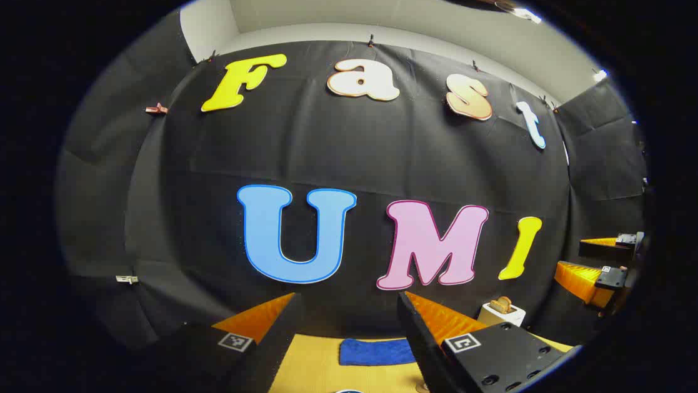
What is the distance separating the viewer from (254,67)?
0.574 meters

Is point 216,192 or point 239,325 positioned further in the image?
point 216,192

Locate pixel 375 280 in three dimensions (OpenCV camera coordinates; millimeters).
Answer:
(80, 285, 542)

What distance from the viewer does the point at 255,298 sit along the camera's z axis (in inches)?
21.14

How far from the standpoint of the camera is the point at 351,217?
0.537 meters

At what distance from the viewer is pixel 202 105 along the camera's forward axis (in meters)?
0.528

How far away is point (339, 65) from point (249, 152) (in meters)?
0.486

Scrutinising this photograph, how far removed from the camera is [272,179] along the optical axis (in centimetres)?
52.1

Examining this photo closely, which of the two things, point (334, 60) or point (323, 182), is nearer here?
point (323, 182)

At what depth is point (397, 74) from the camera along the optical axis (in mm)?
588

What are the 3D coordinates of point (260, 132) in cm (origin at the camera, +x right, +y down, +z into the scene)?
(-26.7, -22.5, 53.2)

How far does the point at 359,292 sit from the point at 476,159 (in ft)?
2.004

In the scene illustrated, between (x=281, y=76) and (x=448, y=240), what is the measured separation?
0.852 meters

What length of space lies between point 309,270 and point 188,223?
0.440 m

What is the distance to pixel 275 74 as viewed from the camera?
0.569 m

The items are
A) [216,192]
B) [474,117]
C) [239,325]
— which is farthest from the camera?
[474,117]

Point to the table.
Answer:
(315, 375)

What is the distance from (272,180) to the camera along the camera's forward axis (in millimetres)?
518
